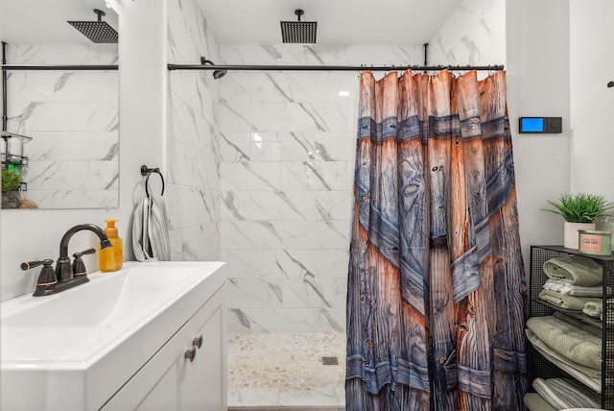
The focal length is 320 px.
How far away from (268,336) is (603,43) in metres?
3.05

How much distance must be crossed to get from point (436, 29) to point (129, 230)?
2.88m

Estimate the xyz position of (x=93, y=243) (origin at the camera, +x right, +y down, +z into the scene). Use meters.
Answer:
(-0.87, 0.15, 1.28)

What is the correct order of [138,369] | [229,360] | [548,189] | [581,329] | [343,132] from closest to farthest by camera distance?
[138,369] < [581,329] < [548,189] < [229,360] < [343,132]

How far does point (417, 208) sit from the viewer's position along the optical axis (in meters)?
1.69

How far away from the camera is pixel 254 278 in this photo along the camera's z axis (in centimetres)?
300

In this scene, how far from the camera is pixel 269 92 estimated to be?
9.78 feet

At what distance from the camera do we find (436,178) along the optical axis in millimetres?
1702

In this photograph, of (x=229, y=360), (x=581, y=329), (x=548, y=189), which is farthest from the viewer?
(x=229, y=360)

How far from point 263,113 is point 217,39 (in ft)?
2.59

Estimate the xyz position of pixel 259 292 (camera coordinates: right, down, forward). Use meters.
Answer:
(-0.45, 0.82, 2.99)

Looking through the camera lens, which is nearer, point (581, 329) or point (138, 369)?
point (138, 369)

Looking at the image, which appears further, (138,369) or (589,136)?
(589,136)

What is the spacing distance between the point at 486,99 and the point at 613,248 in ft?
3.29

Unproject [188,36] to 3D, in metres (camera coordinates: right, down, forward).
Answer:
(-0.85, -1.21, 2.26)

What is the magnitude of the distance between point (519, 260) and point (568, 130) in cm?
83

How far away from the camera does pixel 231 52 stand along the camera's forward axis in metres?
3.04

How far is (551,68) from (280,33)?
207 cm

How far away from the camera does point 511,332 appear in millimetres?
1755

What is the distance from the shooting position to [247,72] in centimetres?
297

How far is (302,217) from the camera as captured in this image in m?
3.00

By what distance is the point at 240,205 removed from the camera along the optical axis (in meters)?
3.01

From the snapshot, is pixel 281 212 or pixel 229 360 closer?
pixel 229 360
